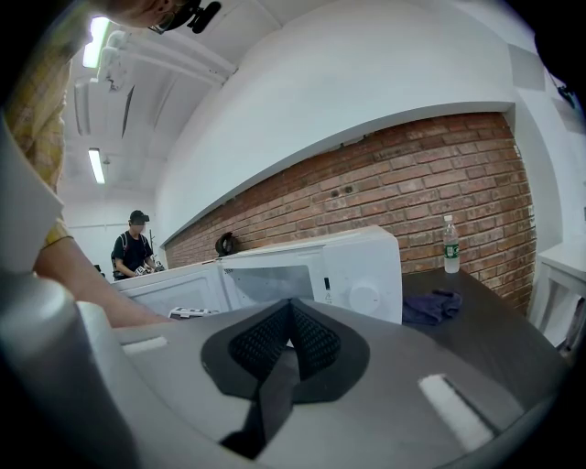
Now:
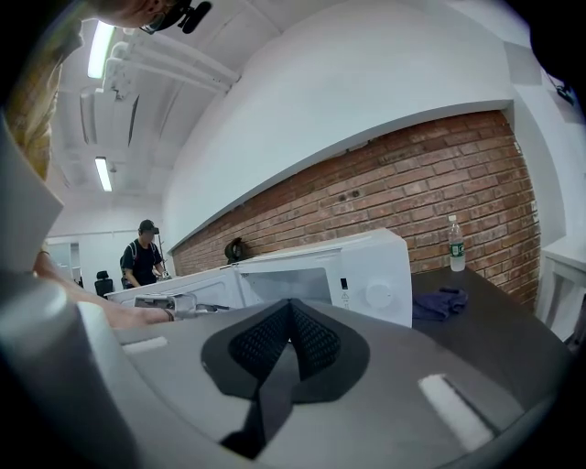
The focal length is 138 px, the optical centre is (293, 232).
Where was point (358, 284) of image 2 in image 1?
[342, 285]
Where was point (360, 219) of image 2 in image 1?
[352, 216]
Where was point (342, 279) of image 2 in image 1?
[326, 279]
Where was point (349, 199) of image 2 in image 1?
[341, 195]
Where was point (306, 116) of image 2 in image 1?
[300, 109]
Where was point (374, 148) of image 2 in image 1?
[370, 144]
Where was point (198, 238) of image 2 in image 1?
[190, 232]
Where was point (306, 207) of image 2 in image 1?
[298, 202]
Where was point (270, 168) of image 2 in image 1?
[262, 161]
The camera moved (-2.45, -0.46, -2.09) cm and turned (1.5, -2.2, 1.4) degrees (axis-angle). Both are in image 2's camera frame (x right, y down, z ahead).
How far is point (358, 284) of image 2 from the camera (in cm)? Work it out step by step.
Match in image 1: (342, 285)
Lens distortion: small
Corrected for the turn = (342, 285) rotated by (-1.5, 2.2, -1.4) degrees = (350, 289)
Shift in x = 350 - 358 = -8 px, too small to triangulate
Depth ≈ 19.5 cm
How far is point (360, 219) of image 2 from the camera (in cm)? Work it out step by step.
Match in image 1: (352, 216)
Lens distortion: small
Corrected for the turn = (352, 216) rotated by (-1.5, 2.2, -1.4) degrees = (358, 218)
Shift in x = 358 - 360 = -2 px, too small to triangulate
Depth ≈ 66.3 cm
